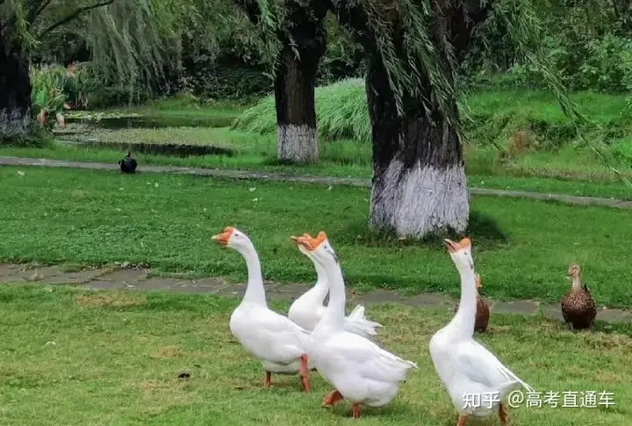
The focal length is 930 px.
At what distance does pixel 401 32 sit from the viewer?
968 centimetres

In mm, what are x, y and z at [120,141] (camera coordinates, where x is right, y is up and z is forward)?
(-5430, 1977, 25906)

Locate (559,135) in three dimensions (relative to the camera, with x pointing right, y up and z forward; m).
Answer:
(5.50, 1.74, 21.05)

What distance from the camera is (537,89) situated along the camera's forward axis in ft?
79.9

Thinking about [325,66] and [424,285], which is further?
[325,66]

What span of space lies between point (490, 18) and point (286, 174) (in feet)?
23.1

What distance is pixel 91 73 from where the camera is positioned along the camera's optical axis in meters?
39.1

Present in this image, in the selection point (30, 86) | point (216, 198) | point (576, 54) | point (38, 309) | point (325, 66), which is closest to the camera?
point (38, 309)

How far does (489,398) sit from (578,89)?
20.6 meters

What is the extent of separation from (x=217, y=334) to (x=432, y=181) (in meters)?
3.88

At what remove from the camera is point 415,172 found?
10.1 meters

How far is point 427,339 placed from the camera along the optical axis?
6961 mm

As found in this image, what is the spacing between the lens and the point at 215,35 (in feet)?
71.4

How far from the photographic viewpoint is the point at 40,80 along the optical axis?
2967 cm

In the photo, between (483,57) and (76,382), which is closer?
(76,382)

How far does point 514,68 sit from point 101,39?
10.0 metres

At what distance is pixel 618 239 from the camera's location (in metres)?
11.0

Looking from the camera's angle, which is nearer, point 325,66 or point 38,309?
point 38,309

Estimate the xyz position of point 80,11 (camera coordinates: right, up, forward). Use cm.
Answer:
(-523, 446, 2069)

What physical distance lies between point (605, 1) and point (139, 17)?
1407 centimetres

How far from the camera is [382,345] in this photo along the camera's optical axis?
6801 millimetres

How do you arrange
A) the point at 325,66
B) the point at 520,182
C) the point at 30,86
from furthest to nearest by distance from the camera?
the point at 325,66 → the point at 30,86 → the point at 520,182

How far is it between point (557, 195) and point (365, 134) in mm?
9694
